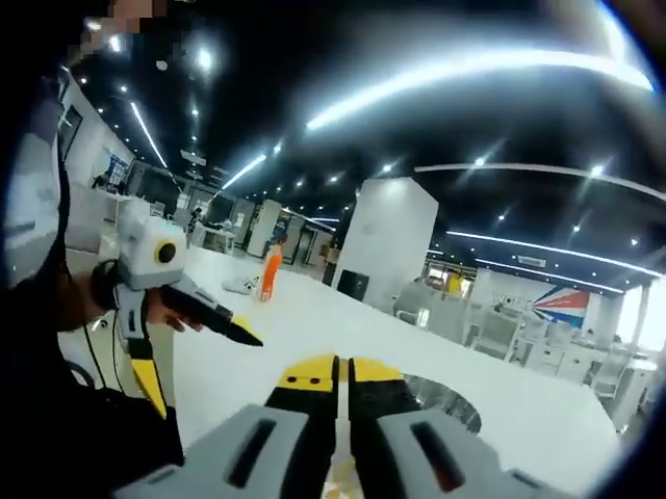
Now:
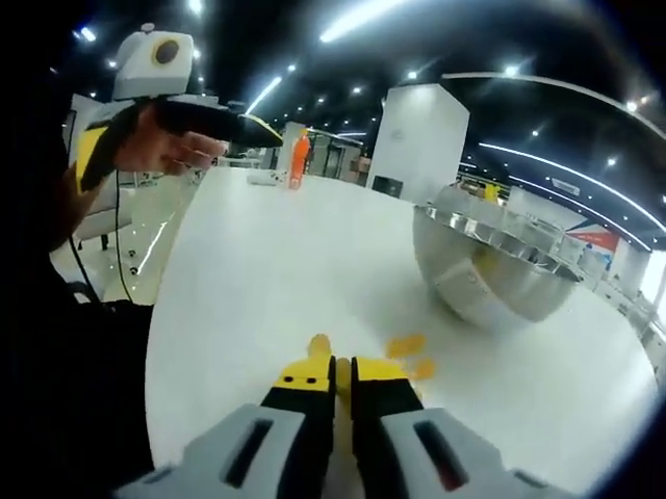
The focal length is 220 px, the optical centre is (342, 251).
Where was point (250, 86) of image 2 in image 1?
[234, 160]
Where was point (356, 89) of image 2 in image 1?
[333, 178]
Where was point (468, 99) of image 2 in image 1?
[437, 190]
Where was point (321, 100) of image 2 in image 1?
[299, 183]
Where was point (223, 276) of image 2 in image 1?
[221, 417]
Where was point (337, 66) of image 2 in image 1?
[319, 152]
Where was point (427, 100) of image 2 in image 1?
[398, 194]
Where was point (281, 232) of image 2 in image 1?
[256, 369]
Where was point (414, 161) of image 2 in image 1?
[382, 256]
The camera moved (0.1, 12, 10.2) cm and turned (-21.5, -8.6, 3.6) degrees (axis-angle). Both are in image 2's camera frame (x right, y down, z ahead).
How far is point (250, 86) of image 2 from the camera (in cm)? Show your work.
Match in image 1: (234, 160)
Lens distortion: too large to triangulate
Depth ≈ 386.1 cm
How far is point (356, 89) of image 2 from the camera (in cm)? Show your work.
Match in image 1: (333, 178)
Lens distortion: too large to triangulate
Depth ≈ 357.4 cm
